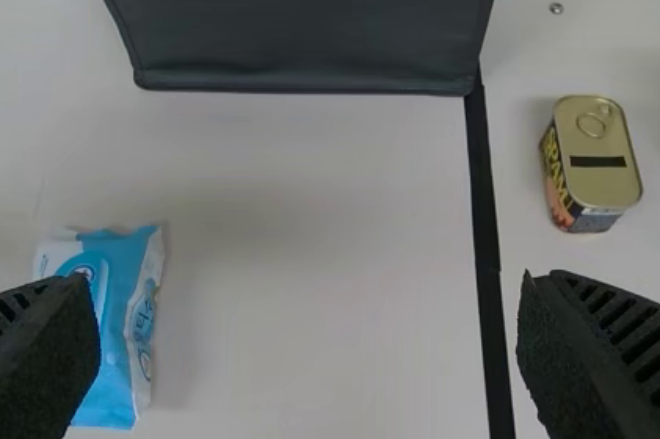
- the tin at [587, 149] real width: 6.6 cm.
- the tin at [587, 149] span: 10.9 cm.
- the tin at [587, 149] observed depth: 46.9 cm.
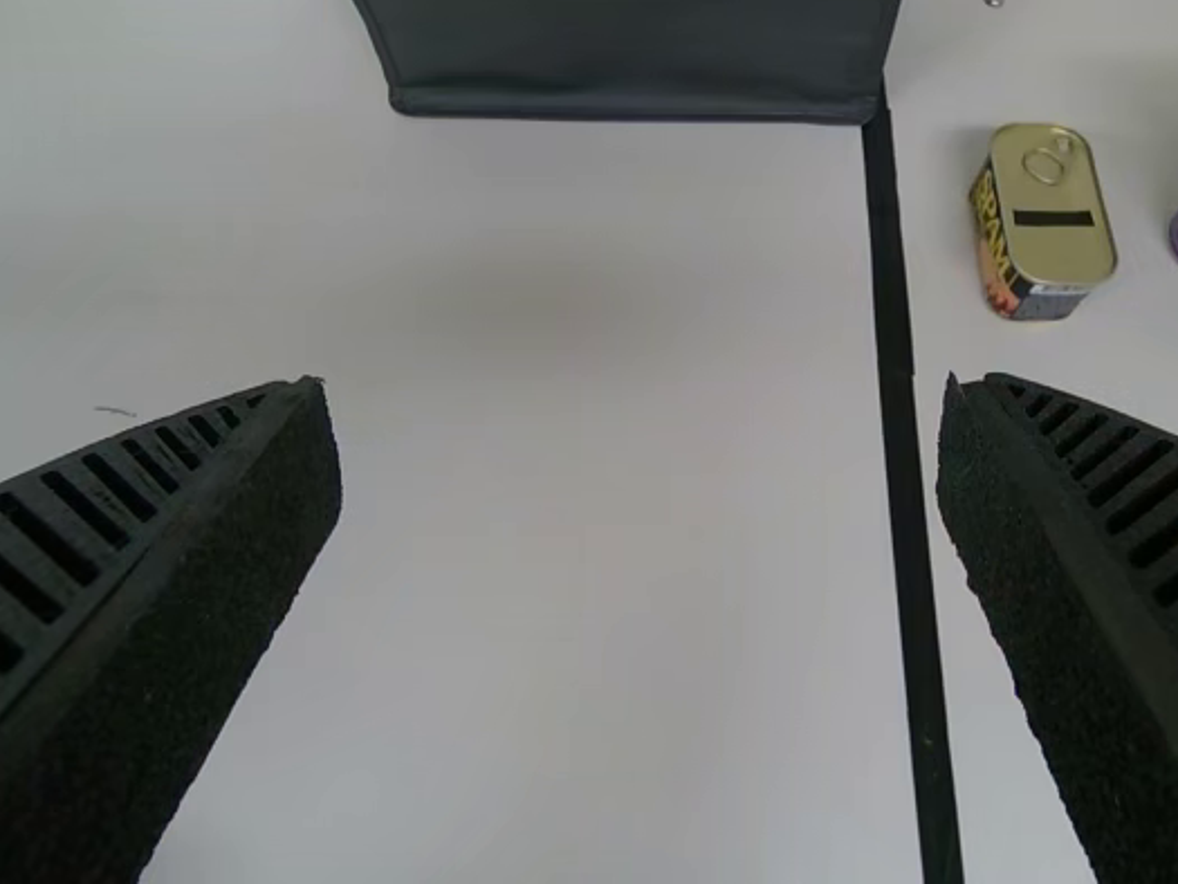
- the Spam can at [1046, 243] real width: 6.5 cm.
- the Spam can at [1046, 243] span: 11.0 cm.
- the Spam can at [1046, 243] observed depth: 45.8 cm.
